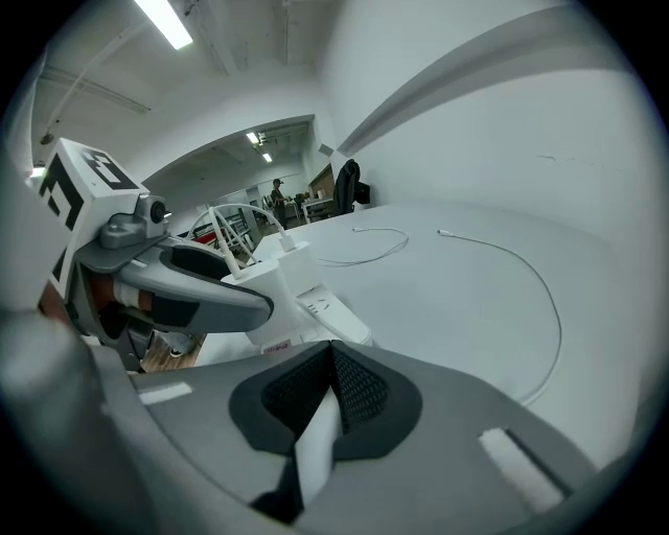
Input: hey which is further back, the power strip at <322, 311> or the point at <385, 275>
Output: point at <385, 275>
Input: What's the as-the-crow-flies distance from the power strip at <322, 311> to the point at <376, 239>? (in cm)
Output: 28.6
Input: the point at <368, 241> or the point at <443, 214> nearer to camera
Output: point at <368, 241>
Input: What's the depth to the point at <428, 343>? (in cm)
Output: 12.5
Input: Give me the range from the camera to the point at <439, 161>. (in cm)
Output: 80.3
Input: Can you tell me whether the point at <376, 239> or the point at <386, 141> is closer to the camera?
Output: point at <376, 239>
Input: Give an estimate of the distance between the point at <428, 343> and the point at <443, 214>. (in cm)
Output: 54.0
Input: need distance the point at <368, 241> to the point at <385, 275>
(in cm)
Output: 16.5
